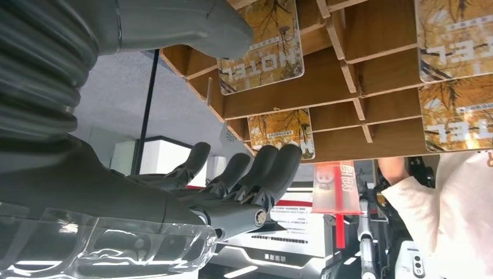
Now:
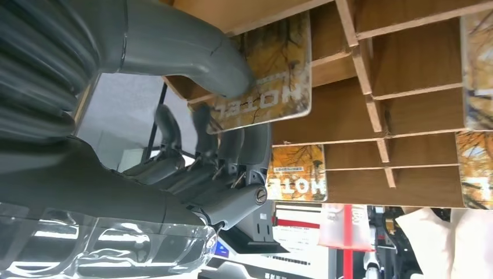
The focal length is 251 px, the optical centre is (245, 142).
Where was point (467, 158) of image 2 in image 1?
[428, 110]
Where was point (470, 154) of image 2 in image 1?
[430, 106]
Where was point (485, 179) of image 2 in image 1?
[443, 125]
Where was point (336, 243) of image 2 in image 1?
[329, 209]
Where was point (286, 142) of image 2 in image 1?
[275, 108]
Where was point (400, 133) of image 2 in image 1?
[372, 92]
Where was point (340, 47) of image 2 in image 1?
[316, 18]
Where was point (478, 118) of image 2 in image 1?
[429, 71]
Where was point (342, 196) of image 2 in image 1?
[328, 155]
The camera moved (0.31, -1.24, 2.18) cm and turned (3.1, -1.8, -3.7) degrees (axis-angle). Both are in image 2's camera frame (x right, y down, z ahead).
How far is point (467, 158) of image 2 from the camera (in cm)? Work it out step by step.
Same point in image 1: (428, 110)
Lens distortion: small
Corrected for the turn = (428, 110) rotated by (-3.1, 1.8, 3.7) degrees = (441, 135)
Parallax in x = 441 − 467 = -26 px
Pixels from centre = 441 − 245 = 196 px
Depth = (focal length × move right − pixels from centre × move ahead) / parallax = (251 × 0.31 − 196 × 2.18) / (-26) = (77.81 − 427.28) / (-26) = -349.47 / (-26) = 13.4 cm
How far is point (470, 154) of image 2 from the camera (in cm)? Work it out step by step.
Same point in image 1: (430, 106)
Lens distortion: small
Corrected for the turn = (430, 106) rotated by (-3.1, 1.8, 3.7) degrees = (443, 132)
Parallax in x = 443 − 470 = -27 px
Pixels from centre = 443 − 245 = 198 px
Depth = (focal length × move right − pixels from centre × move ahead) / parallax = (251 × 0.31 − 198 × 2.18) / (-27) = (77.81 − 431.64) / (-27) = -353.83 / (-27) = 13.1 cm
